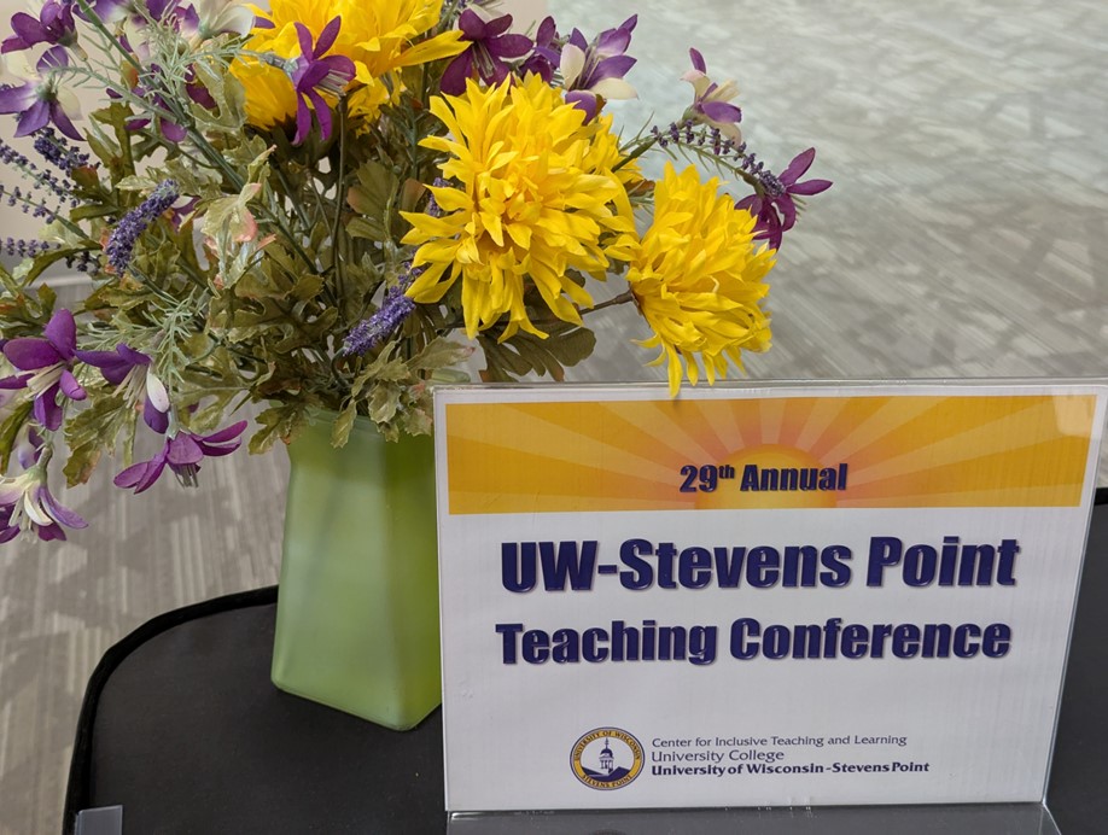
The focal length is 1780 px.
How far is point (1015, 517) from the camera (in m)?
0.823
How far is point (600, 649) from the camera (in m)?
0.839
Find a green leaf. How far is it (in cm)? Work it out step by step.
Pixel: (537, 354)
Edge pixels: (482, 372), (595, 342)
Span in the image = √((595 - 482)² + (372 - 342)²) = 117 px
Physical span ≈ 5.5 cm
Depth = focal length × physical span / span in the image = 1780 × 5.5 / 117 = 83.7 cm
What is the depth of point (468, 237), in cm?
73.3
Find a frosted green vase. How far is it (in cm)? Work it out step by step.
Pixel: (361, 576)
Edge pixels: (356, 421), (366, 718)
Span in the image = √((366 - 356)² + (718 - 421)²) = 297 px
Physical span ≈ 15.0 cm
Depth = focal length × physical span / span in the image = 1780 × 15.0 / 297 = 89.9 cm
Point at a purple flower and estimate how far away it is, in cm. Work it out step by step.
Pixel: (181, 457)
Edge pixels: (116, 485), (245, 427)
Span in the image = √((245 - 116)² + (485 - 427)²) = 141 px
Physical span ≈ 6.0 cm
Depth = focal length × physical span / span in the image = 1780 × 6.0 / 141 = 75.7 cm
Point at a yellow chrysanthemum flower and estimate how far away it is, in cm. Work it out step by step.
Pixel: (519, 204)
Edge pixels: (488, 327), (541, 79)
Span in the image = √((541 - 488)² + (327 - 79)²) = 254 px
Physical span ≈ 10.5 cm
Depth = focal length × physical span / span in the image = 1780 × 10.5 / 254 = 73.6 cm
